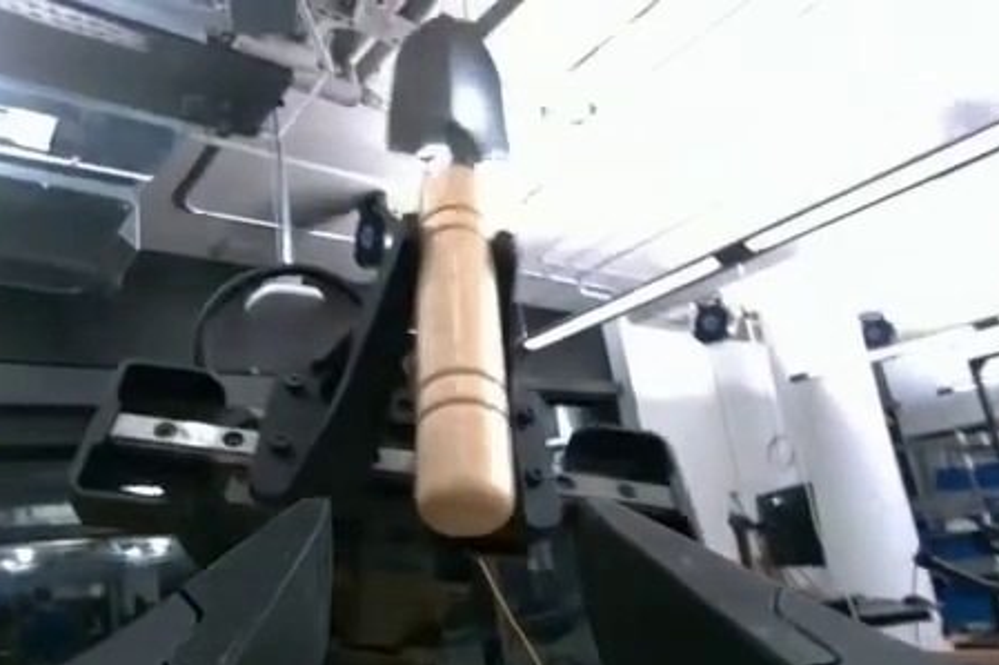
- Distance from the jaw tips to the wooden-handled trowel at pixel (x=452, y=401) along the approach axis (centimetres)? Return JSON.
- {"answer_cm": 3.2}
